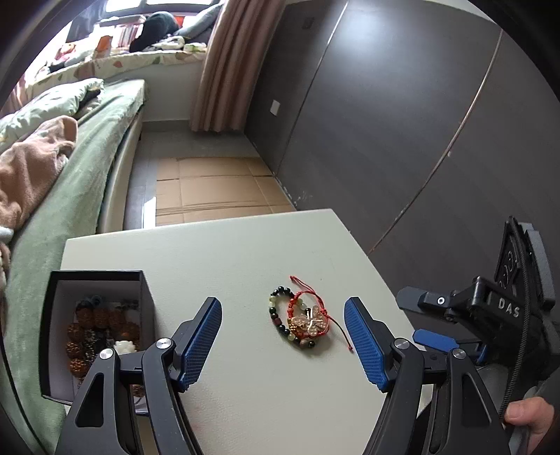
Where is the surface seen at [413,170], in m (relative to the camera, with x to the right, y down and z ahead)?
(0.394, -0.219, 0.534)

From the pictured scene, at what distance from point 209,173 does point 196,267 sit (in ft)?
3.306

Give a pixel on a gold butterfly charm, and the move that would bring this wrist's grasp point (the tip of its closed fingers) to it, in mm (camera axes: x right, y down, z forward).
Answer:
(313, 321), offset (34, 50, 91)

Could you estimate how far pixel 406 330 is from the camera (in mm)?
253

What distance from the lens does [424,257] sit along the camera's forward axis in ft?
1.778

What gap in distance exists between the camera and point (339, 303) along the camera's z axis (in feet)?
0.846

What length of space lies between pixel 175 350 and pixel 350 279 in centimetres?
26.0

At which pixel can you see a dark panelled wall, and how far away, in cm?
(402, 122), 52.2 cm

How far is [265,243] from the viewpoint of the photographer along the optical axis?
0.948 ft

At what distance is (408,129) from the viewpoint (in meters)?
0.509

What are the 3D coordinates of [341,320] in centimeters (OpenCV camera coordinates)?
(7.2, 9.3, 24.4)

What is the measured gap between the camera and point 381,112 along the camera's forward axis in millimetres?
577

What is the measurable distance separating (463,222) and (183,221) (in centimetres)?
98.8

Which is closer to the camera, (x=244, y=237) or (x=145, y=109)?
(x=244, y=237)

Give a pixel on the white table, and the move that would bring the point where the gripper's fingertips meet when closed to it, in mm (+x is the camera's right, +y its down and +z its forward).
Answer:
(244, 252), offset (-46, -24, 139)

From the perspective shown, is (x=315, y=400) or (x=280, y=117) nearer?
(x=315, y=400)

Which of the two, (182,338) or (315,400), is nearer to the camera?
(182,338)

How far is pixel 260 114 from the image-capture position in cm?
130.2

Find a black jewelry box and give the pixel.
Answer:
(94, 325)

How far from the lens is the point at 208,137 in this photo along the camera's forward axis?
139.1 cm

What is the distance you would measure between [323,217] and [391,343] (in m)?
0.303
